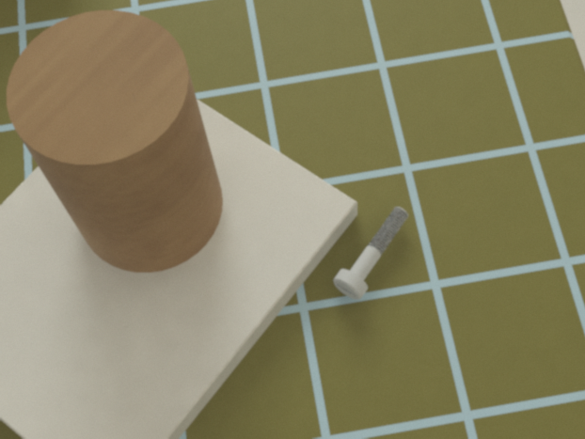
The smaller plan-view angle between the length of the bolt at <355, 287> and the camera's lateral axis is 55°.
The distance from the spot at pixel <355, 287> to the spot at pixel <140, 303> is 0.06 meters.
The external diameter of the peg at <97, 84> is 0.04 meters.
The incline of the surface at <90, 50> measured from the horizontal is 0°.
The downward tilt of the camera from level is 65°.
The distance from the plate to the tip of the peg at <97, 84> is 0.07 meters.
